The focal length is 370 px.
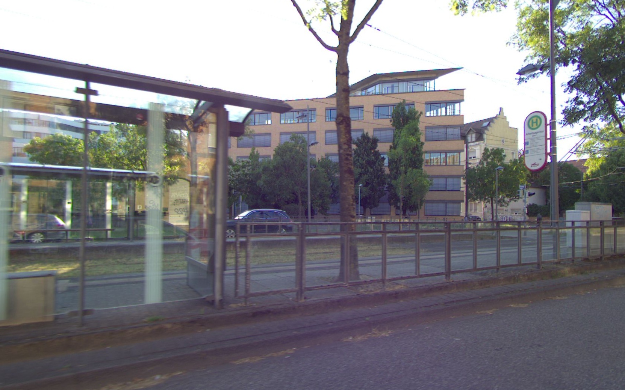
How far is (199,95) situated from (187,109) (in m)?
1.19

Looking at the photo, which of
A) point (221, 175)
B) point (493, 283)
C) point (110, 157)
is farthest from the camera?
point (110, 157)

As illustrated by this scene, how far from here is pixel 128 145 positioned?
2342 centimetres

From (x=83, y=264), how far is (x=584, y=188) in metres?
68.7

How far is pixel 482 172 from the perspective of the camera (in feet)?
140

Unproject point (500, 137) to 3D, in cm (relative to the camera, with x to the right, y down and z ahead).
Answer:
(3974, -1175, 7835)

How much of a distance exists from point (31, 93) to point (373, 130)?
54.1m

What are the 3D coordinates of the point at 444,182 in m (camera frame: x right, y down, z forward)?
(19.16, -1.64, 53.68)

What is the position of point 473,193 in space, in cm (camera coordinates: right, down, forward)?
(1910, -16, 4393)

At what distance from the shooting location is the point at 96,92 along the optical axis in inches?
144

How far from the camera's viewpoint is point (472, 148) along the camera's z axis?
250 ft

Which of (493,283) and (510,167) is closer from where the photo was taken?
(493,283)

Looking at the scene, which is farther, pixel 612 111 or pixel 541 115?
pixel 612 111

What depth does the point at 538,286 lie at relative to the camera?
260 inches

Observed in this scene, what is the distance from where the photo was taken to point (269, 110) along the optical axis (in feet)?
15.6

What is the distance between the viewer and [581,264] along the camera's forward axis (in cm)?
830

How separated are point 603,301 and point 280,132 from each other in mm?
55905

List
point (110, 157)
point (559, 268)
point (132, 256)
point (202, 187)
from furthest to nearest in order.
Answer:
point (110, 157) > point (132, 256) > point (559, 268) > point (202, 187)

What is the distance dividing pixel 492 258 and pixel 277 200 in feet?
105

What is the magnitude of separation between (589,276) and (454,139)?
48953 millimetres

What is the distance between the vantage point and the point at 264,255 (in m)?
11.5

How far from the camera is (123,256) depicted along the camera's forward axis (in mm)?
10923

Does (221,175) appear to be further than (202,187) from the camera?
No
